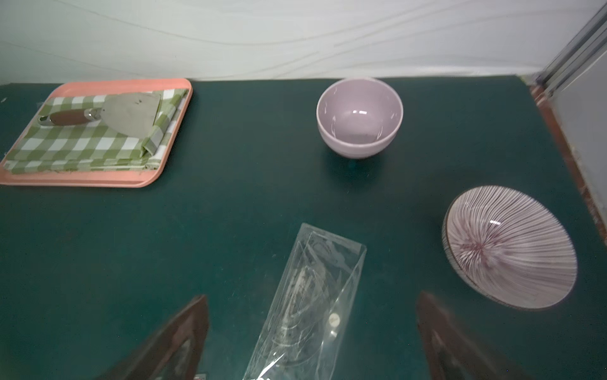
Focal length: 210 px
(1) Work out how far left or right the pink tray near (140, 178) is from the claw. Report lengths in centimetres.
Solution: 28.5 to the left
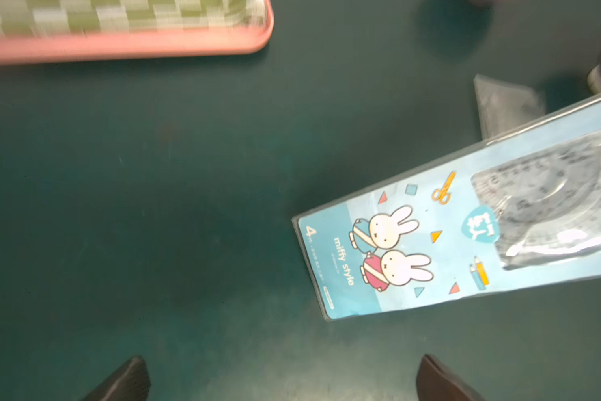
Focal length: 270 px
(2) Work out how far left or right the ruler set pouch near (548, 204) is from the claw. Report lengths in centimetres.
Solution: 13.7 to the right
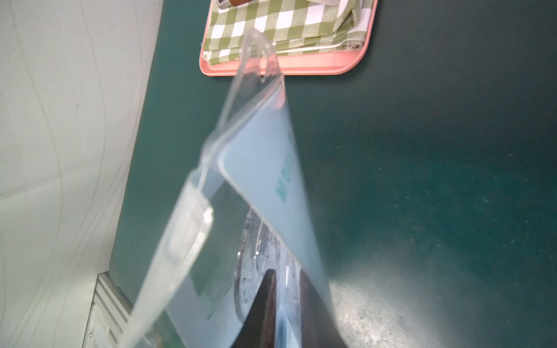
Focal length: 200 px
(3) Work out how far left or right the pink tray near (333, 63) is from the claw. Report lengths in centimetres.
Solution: 6.1 to the right
